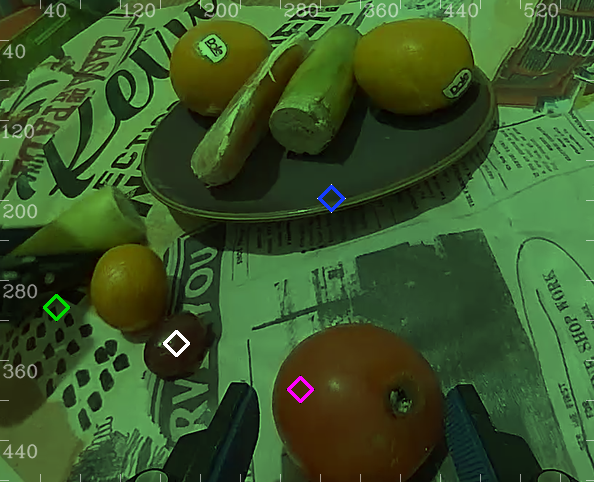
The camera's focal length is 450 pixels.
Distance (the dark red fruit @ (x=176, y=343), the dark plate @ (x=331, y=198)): 85 millimetres
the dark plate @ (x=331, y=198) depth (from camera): 186 millimetres
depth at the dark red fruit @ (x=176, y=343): 163 millimetres
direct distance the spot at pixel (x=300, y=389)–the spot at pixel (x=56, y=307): 174 millimetres
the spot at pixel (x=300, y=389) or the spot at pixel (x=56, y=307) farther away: the spot at pixel (x=56, y=307)
